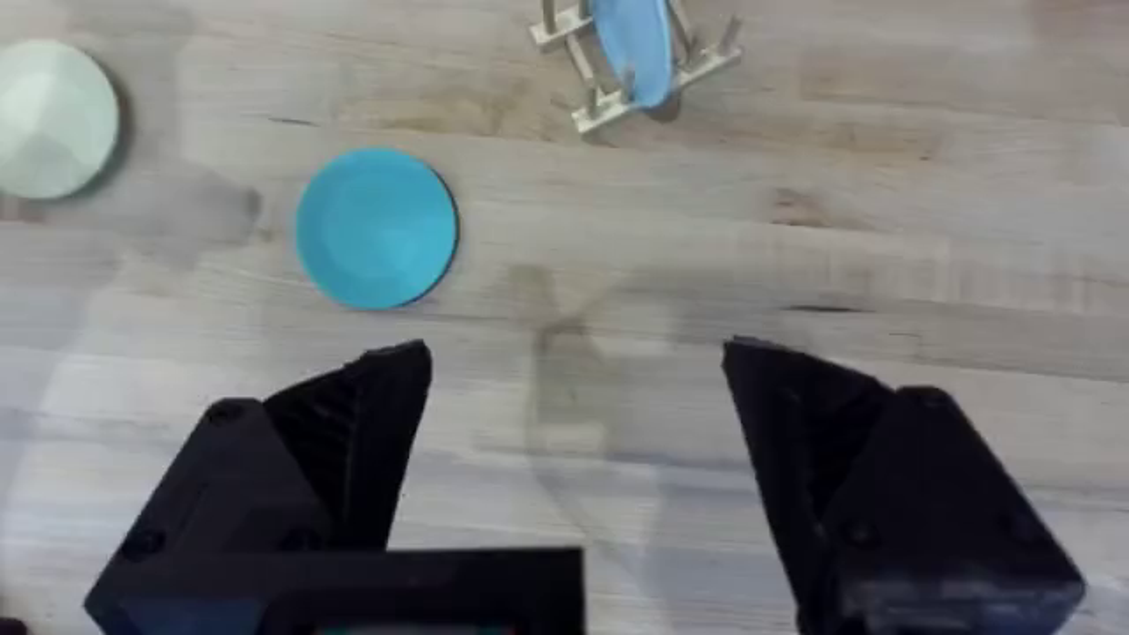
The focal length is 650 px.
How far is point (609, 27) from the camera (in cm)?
42.8
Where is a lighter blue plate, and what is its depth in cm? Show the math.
Position in the image: (378, 219)
Opposite edges: (297, 229), (457, 229)
Span in the image = 457 - 297 = 160 px
Actual span ≈ 11.6 cm
Depth = focal length × actual span / span in the image = 650 × 11.6 / 160 = 47.1 cm
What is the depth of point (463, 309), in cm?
46.5
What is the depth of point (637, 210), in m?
0.464
